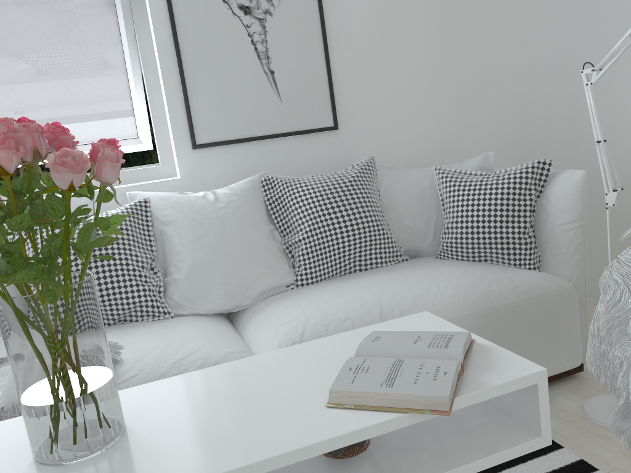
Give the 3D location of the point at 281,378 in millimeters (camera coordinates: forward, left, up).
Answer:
(1176, 72, -306)

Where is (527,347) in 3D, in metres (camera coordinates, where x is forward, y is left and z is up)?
(1.91, -0.74, -0.39)

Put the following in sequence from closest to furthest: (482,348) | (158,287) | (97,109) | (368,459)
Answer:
(368,459) → (482,348) → (158,287) → (97,109)

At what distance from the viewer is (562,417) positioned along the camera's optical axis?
1800 mm

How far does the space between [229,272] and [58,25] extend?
1442mm

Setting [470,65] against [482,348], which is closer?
[482,348]

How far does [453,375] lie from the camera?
100cm

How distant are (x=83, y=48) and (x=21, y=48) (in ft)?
0.85

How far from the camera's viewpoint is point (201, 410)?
1080 mm

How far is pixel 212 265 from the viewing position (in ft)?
6.59

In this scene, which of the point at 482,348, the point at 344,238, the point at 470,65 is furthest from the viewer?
the point at 470,65

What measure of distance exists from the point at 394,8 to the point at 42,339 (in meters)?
2.42

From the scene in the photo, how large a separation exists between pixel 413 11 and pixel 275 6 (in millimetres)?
730

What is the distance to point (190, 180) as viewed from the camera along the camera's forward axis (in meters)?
2.52

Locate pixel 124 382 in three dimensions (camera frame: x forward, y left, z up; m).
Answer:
(1.53, 0.53, -0.41)

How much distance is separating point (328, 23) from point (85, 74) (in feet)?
3.91

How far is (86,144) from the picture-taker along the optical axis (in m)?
2.83

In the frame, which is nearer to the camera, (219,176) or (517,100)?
(219,176)

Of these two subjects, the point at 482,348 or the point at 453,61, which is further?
the point at 453,61

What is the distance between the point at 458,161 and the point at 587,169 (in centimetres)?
63

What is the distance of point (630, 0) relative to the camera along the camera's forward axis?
7.74 feet

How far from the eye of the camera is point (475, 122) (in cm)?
298

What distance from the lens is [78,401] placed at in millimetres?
936
